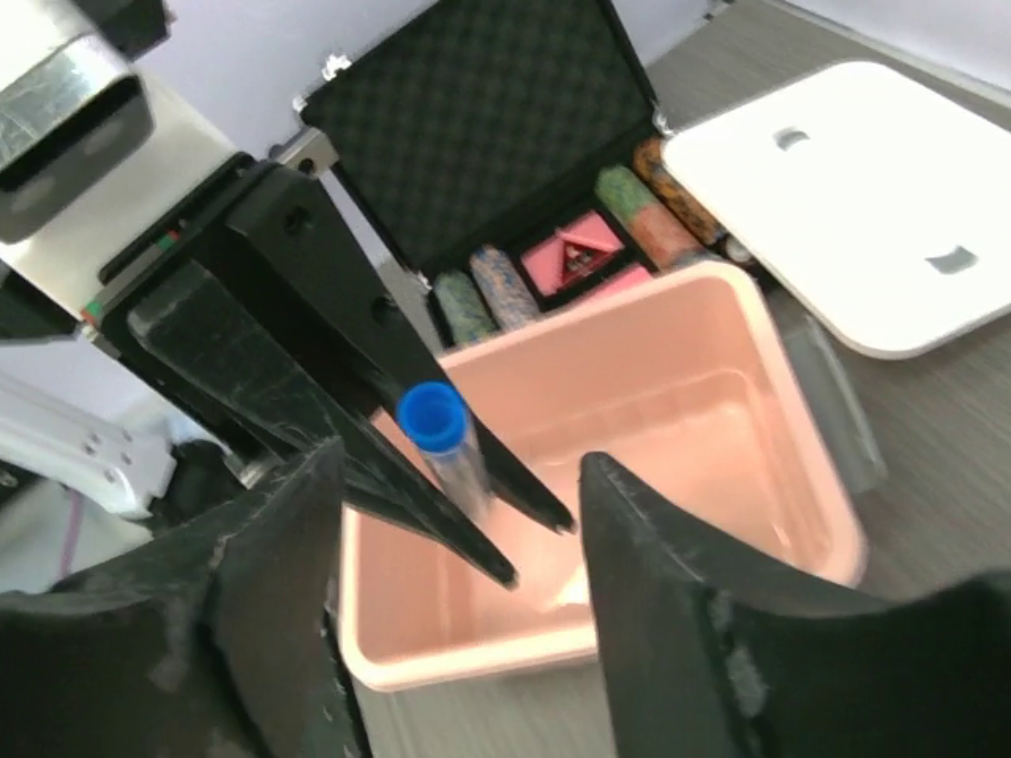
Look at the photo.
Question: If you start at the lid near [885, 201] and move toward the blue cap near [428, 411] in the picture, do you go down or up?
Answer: down

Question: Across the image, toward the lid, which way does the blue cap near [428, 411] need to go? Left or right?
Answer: right

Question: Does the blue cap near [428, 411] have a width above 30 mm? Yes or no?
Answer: No.

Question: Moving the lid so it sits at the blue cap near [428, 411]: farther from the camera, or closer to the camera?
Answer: closer

